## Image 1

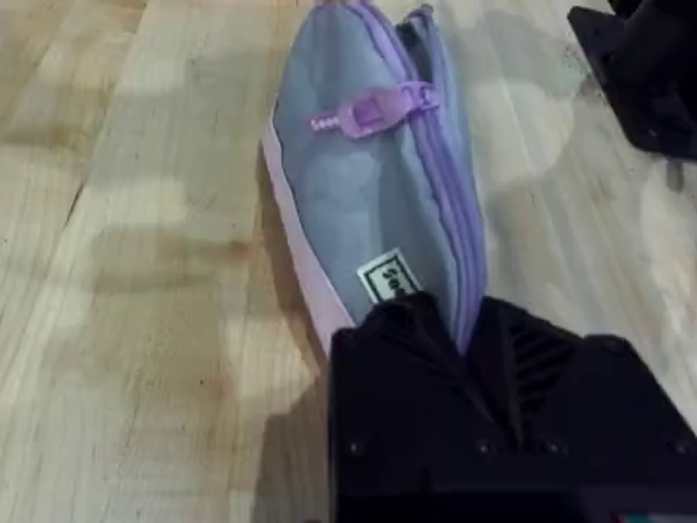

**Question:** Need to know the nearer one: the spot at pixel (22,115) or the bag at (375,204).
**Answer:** the bag at (375,204)

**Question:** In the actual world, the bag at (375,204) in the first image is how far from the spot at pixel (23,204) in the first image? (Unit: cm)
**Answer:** 17.3 centimeters

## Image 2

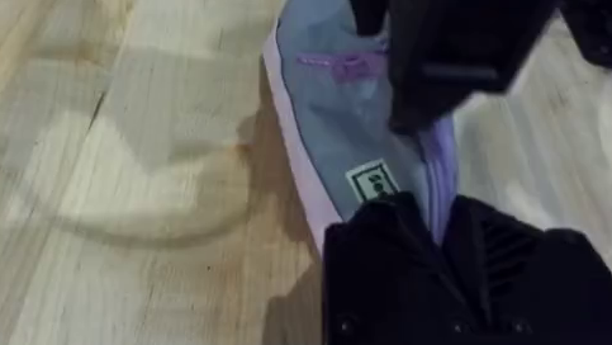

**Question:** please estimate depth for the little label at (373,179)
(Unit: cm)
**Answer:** 21.3 centimeters

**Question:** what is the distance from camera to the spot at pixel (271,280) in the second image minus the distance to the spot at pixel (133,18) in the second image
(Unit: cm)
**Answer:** -8.2 centimeters

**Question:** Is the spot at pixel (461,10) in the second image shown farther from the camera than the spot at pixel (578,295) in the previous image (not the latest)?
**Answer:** no

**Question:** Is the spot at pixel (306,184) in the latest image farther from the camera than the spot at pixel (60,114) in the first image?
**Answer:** no

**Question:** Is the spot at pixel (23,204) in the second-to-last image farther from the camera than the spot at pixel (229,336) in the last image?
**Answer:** yes

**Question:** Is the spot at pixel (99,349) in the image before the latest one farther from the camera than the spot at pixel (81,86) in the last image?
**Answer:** no

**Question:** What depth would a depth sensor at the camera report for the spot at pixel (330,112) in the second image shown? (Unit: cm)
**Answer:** 22.7 centimeters

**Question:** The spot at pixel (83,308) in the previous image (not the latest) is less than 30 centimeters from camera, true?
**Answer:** yes

